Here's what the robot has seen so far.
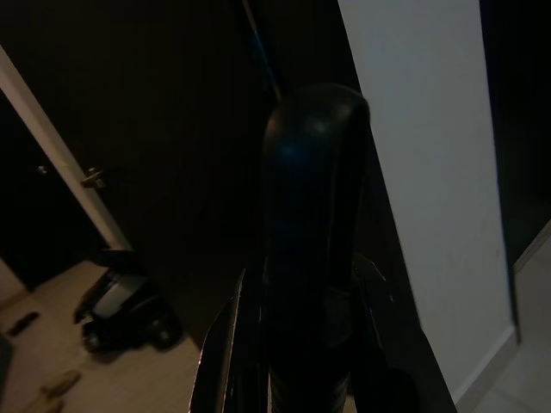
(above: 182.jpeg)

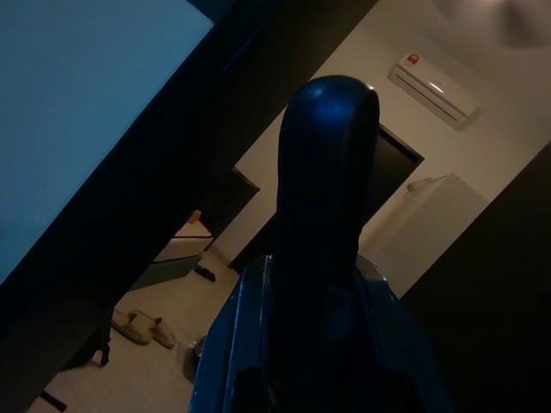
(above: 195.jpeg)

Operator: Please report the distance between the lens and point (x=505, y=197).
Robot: 35.3 inches.
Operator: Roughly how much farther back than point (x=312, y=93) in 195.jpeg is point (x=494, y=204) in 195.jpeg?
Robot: 33.2 inches.
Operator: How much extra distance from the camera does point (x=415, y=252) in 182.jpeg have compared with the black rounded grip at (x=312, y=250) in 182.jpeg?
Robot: 21.5 inches.
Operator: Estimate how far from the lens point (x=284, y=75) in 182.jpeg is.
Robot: 20.7 inches.
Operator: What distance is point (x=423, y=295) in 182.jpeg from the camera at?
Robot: 25.3 inches.
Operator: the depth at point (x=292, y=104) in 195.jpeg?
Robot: 2.6 inches.
